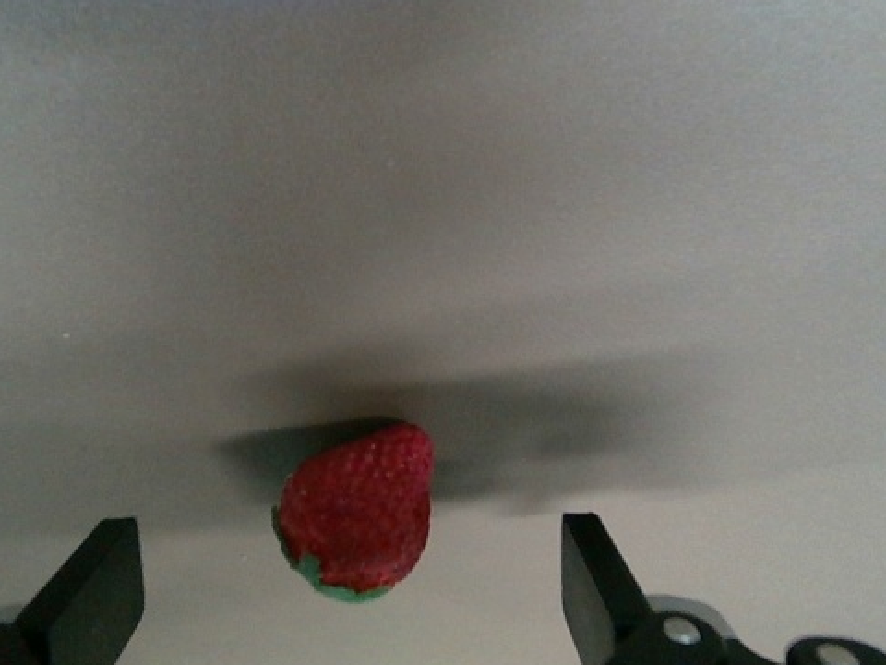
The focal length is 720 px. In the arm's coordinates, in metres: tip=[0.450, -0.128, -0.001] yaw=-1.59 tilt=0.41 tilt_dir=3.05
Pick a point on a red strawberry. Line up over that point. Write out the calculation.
Red strawberry: at (351, 514)
Going straight down, the gripper lands at: (352, 527)
Error right in the image ≈ 0.002 m
Error up in the image ≈ 0.018 m
Image right, in the arm's axes = (cos(yaw), sin(yaw)) = (cos(-1.59), sin(-1.59)) = (-0.019, -1.000)
Image up, in the arm's axes = (-sin(yaw), cos(yaw)) = (1.000, -0.019)
Move = error right × image right + error up × image up = 0.002 × (-0.019, -1.000) + 0.018 × (1.000, -0.019) = (0.018, -0.002) m
New position = tip + move = (0.450, -0.128) + (0.018, -0.002) = (0.468, -0.130) m
Length of the move = √(0.018² + (-0.002)²) = 0.018 m
Lined up before the move (within 0.02 m)? 0.018 < 0.02, so yes
